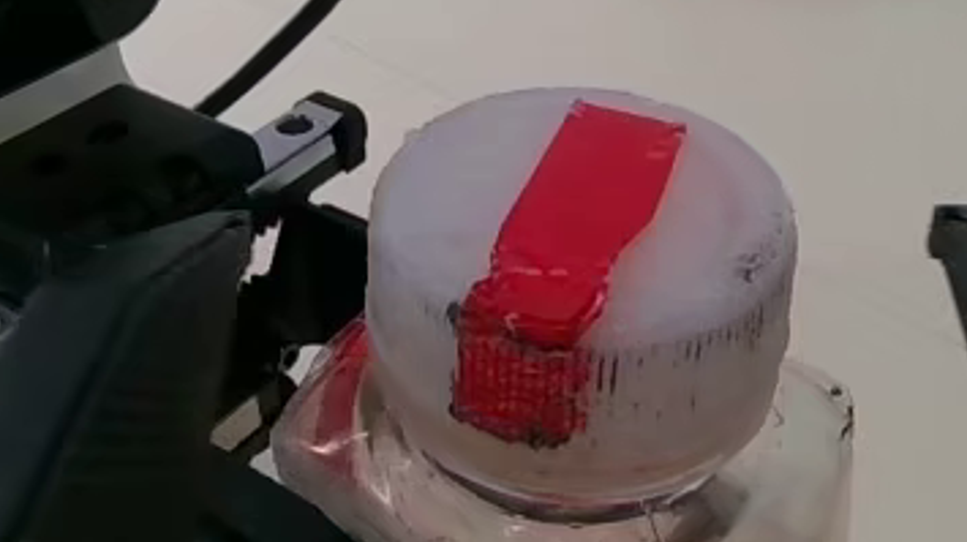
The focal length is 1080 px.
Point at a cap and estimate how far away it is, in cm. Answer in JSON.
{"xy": [587, 246], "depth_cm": 8.8}
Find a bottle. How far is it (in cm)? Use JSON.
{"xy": [567, 428], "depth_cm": 8.7}
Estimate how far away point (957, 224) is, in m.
0.097
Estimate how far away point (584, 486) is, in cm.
9.1
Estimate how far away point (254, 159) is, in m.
0.160
